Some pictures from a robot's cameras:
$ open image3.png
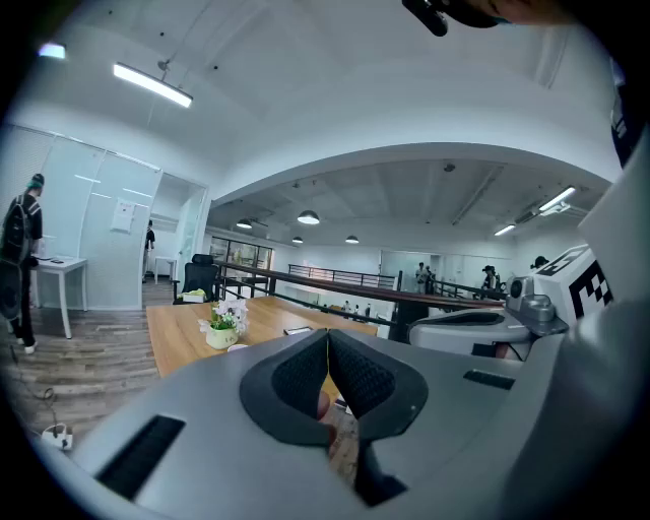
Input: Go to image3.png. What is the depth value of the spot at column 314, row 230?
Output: I'd say 20.5 feet.
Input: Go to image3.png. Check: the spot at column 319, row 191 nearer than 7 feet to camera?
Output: nope
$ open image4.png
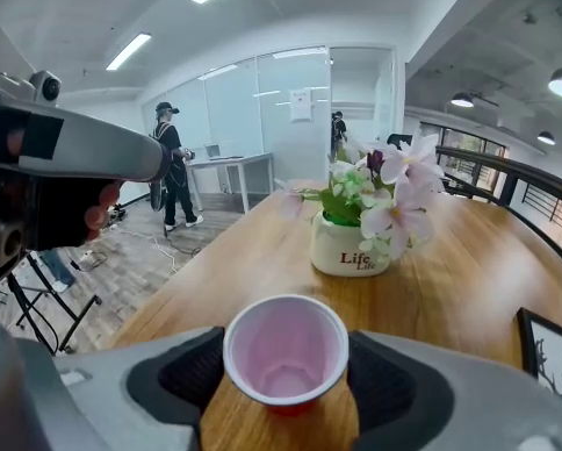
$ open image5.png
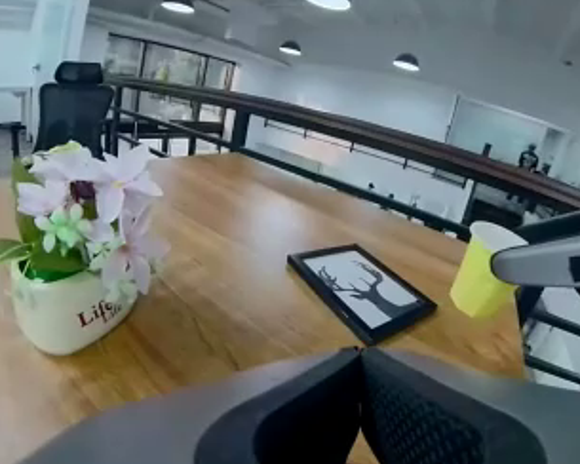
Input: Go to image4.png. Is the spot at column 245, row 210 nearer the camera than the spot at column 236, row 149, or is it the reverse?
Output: The spot at column 245, row 210 is the nearer one.
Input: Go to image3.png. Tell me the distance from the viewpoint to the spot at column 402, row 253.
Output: 17.7 feet or so.
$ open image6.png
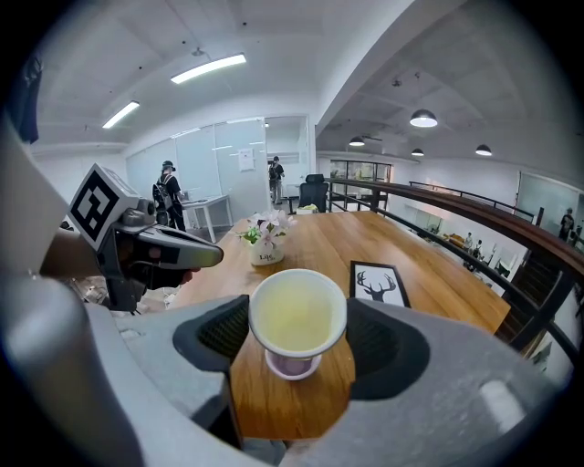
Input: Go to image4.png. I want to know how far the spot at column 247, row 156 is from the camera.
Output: Close to 8.0 feet.
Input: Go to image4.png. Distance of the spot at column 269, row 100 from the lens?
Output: 8.3 feet.
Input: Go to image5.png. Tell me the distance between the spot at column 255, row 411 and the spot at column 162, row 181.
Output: About 2.4 feet apart.
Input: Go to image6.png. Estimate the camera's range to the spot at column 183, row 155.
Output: The camera is 8.1 feet from the spot at column 183, row 155.
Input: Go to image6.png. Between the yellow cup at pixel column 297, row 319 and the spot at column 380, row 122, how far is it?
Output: Roughly 19.6 feet.
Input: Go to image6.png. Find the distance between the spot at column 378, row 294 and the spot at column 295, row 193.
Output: Straight line: 15.0 feet.
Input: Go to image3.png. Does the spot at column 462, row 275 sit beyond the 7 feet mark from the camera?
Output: yep
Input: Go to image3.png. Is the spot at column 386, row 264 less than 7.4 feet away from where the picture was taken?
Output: nope
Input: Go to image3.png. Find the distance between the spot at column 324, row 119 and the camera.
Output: 4.8 feet, roughly.
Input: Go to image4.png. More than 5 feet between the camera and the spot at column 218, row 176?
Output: yep
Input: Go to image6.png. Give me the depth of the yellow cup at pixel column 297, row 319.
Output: It's 0.3 feet away.
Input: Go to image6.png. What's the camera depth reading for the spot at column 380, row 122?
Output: I'd estimate 11.9 feet.
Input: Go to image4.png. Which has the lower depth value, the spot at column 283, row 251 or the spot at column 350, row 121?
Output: The spot at column 283, row 251 is closer to the camera.
